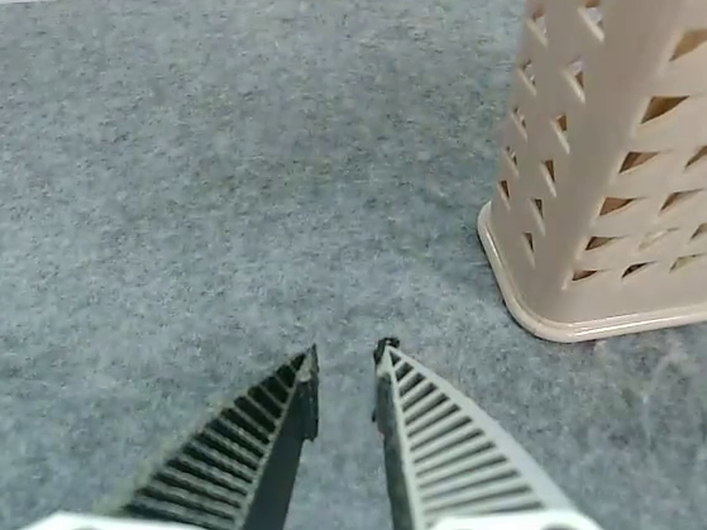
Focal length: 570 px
Does the grey carpet at column 119, row 162 lie beyond 190 millimetres of the camera? Yes
Less than 200 millimetres from the camera: is that where the surface at column 319, row 491 is? Yes
which of the surface at column 30, row 6 and the surface at column 681, row 525 does the camera see from farther away The surface at column 30, row 6
What's the range from the camera to the surface at column 458, row 289? Roughly is fine. Approximately 220 millimetres
What's the depth to the surface at column 692, row 17? Roughly is fine. Approximately 112 millimetres
How far is the surface at column 25, row 240 from where the picture was taken? Roughly is fine. Approximately 247 millimetres
Camera-to-surface at column 643, row 106 range? Roughly is fine. Approximately 130 millimetres
